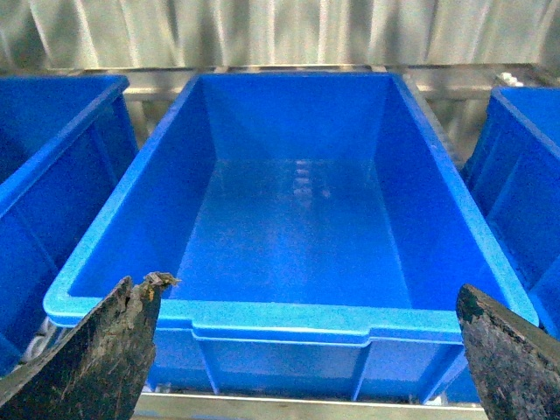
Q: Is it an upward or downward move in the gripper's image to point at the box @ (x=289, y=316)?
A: That's a move down.
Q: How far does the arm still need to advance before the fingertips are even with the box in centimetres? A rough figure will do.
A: 10 centimetres from the fingertips.
